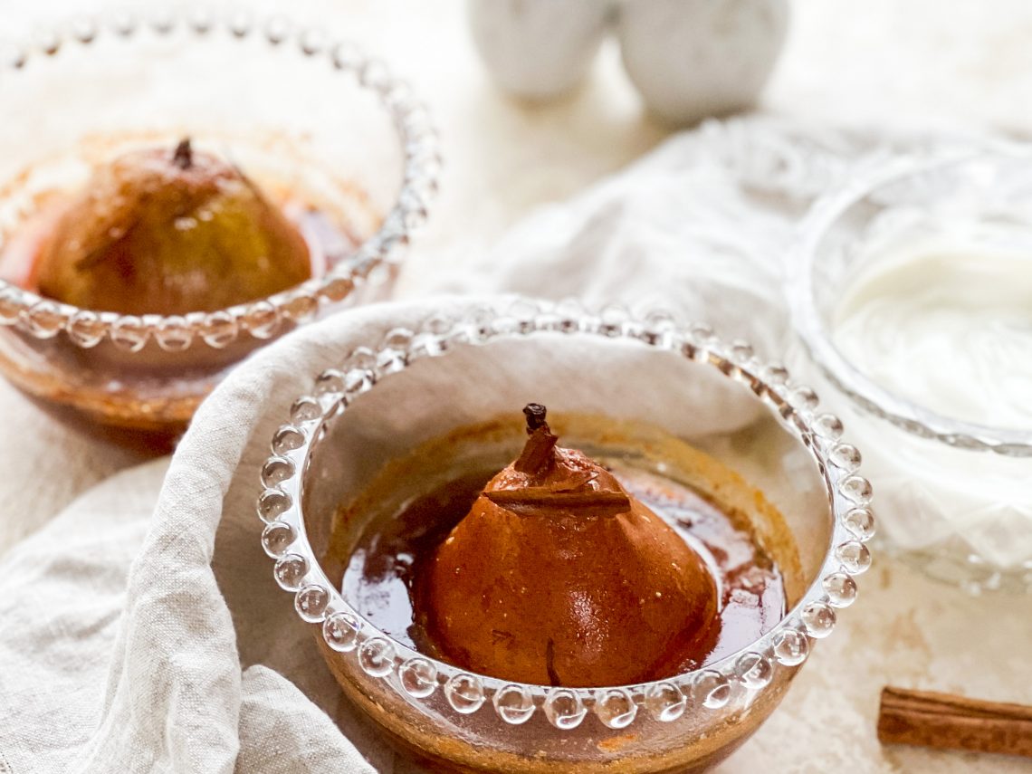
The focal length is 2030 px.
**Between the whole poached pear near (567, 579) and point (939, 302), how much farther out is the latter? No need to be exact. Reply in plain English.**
The gap is 15 cm.

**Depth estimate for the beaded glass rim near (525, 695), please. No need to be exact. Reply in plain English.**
Its depth is about 40 cm.

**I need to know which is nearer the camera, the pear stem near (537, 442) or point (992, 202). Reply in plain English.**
The pear stem near (537, 442) is in front.

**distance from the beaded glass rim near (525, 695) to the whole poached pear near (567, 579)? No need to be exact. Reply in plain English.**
Estimated: 4 cm.

